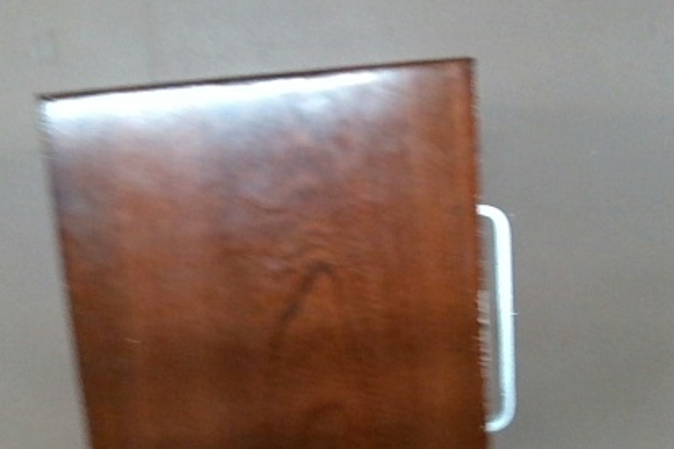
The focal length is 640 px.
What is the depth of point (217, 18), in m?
0.562
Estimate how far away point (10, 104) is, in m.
0.570
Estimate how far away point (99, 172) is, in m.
0.376
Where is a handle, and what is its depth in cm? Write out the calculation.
Pixel: (497, 269)
Edge pixels: (494, 206), (502, 427)
Span in the image = sqrt((502 - 494)^2 + (427 - 206)^2) = 221 px
True span ≈ 21.8 cm
Depth = focal length * true span / span in the image = 640 * 21.8 / 221 = 63.1 cm
